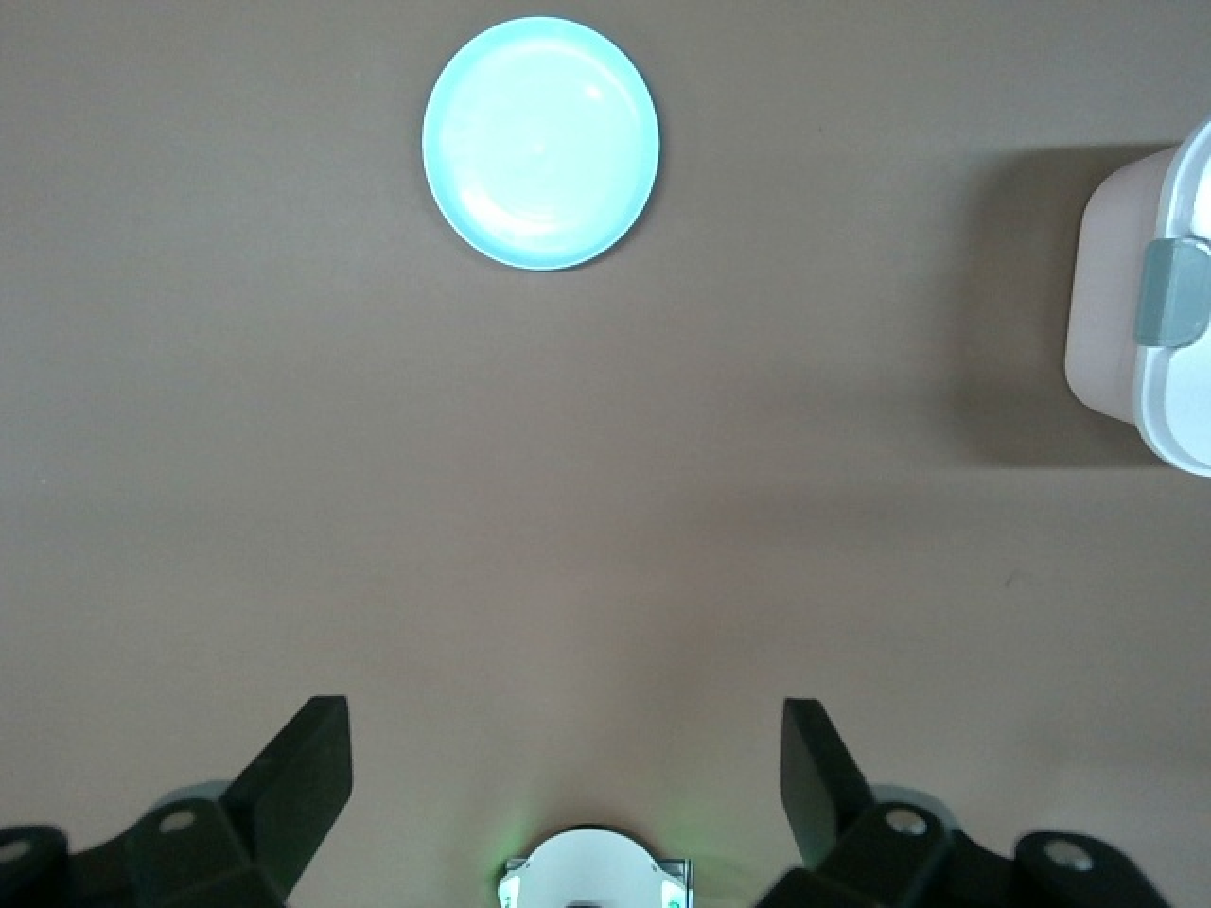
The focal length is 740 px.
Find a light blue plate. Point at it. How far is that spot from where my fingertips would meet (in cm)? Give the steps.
Where the fingertips would meet: pixel (565, 739), depth ≈ 16.4 cm
Light blue plate: pixel (540, 142), depth ≈ 57.8 cm
Forward = object depth - fingertip depth = 57.8 - 16.4 = 41.4 cm
Right of the fingertips ≈ -4.6 cm
Down from the fingertips ≈ -31.5 cm
Distance = √(forward² + right² + down²) = √(41.4² + (-4.6)² + (-31.5)²) = 52.2 cm
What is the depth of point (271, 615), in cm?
68.7
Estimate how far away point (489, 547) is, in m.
0.663
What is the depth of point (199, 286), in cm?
61.9
